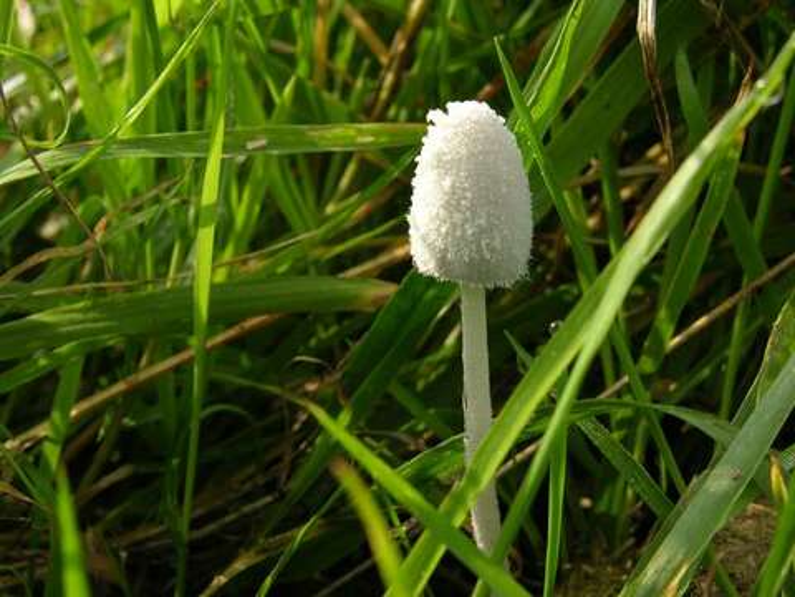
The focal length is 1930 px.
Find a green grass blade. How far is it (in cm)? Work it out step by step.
Position in the image: (691, 261)
Endpoints: (645, 372), (739, 143)
Size in pixels = √((739 − 645)² + (372 − 143)²) = 248 px
Physical size ≈ 4.4 cm
Depth = focal length × physical size ÷ size in pixels = 1930 × 4.4 ÷ 248 = 34.2 cm
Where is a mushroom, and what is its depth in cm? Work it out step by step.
Position in the image: (472, 247)
Endpoints: (466, 101), (489, 553)
Size in pixels = √((489 − 466)² + (553 − 101)²) = 453 px
Physical size ≈ 6.2 cm
Depth = focal length × physical size ÷ size in pixels = 1930 × 6.2 ÷ 453 = 26.4 cm
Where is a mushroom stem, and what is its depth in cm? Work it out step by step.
Position in the image: (477, 407)
Endpoints: (471, 284), (487, 553)
Size in pixels = √((487 − 471)² + (553 − 284)²) = 269 px
Physical size ≈ 3.9 cm
Depth = focal length × physical size ÷ size in pixels = 1930 × 3.9 ÷ 269 = 28.0 cm
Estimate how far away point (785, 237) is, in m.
0.389
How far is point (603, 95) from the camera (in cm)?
36.4
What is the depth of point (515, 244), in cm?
26.8
